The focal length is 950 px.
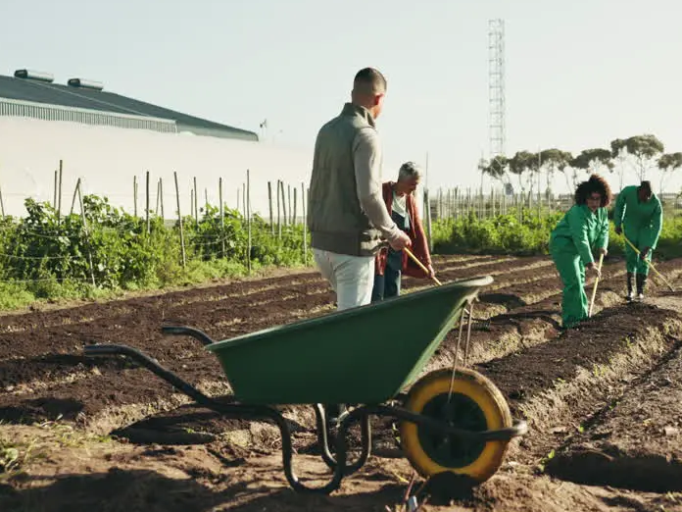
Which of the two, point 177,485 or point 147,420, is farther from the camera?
point 147,420

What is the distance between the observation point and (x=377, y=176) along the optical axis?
4553 mm

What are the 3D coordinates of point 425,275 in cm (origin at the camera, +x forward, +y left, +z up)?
(584, -53, -12)

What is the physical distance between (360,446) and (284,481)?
4.40 feet

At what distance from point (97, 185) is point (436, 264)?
7.48 m

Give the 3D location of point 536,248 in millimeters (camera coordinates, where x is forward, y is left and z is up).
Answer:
(25499, -5339, 202)

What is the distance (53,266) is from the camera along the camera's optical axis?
14.4 metres

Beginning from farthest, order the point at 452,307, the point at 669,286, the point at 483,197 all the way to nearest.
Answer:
the point at 483,197, the point at 669,286, the point at 452,307

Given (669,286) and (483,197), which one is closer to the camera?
(669,286)

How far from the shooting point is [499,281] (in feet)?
54.0

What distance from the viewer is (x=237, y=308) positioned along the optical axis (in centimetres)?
1193

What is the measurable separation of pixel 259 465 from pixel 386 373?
1.13 m

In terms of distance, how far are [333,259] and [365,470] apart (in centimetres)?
102

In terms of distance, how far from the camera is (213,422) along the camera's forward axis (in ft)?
18.4

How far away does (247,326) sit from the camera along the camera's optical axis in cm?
1002

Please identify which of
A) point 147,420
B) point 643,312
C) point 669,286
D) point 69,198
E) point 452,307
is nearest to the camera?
point 452,307

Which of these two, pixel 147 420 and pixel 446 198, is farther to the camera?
pixel 446 198

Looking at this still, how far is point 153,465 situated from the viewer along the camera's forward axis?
167 inches

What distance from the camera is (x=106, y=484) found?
3.98 m

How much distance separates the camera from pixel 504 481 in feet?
13.0

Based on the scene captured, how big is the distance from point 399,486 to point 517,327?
234 inches

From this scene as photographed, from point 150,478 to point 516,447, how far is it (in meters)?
2.59

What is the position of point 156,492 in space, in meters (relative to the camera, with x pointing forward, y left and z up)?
(3.84, 0.73, -0.94)
